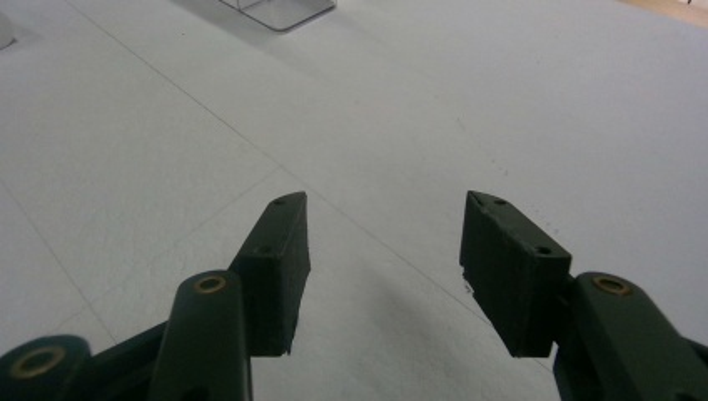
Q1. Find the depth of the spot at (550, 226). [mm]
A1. 159 mm.

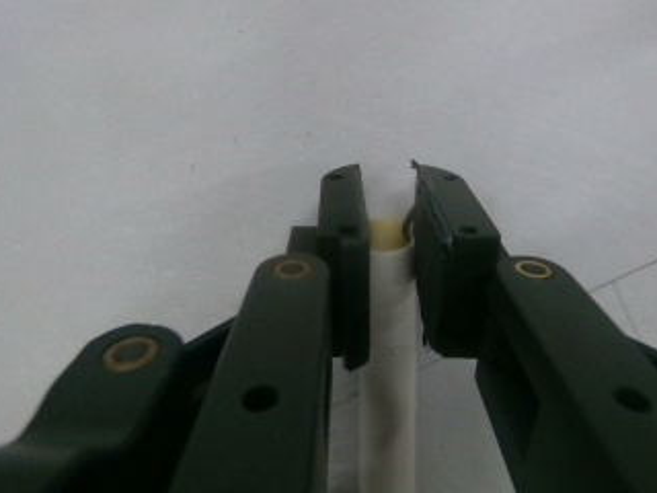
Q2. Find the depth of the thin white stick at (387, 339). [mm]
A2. 94 mm.

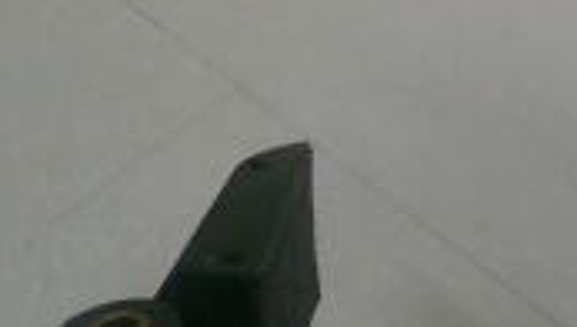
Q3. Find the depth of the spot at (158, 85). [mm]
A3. 182 mm.

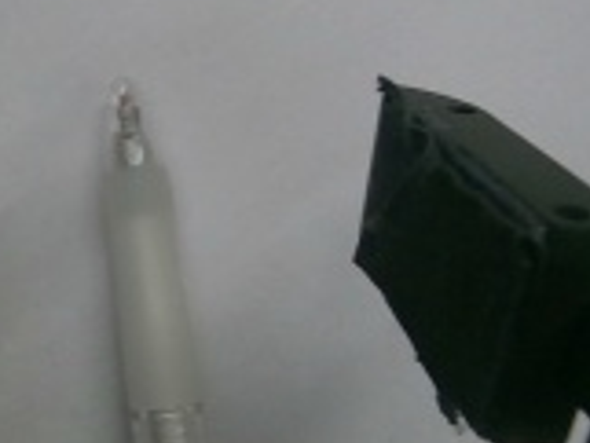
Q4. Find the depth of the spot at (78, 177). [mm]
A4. 131 mm.

